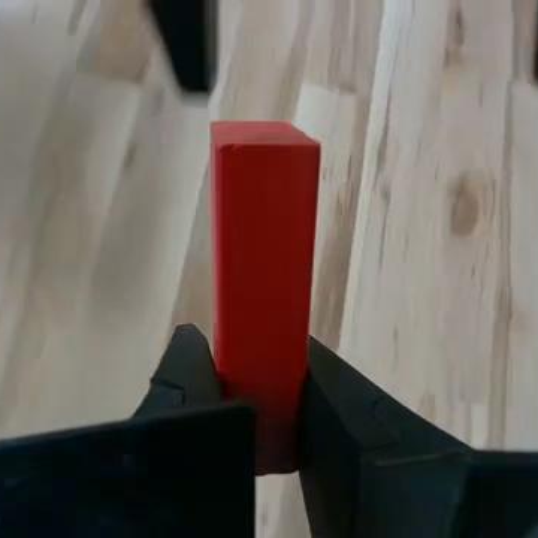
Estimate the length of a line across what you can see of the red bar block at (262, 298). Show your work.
Actual size ≈ 1.5 cm
Opposite edges: (215, 298), (310, 298)
Apparent size = 310 - 215 = 95 px
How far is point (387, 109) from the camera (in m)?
0.295
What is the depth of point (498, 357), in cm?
27.0
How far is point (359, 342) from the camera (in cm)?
25.9
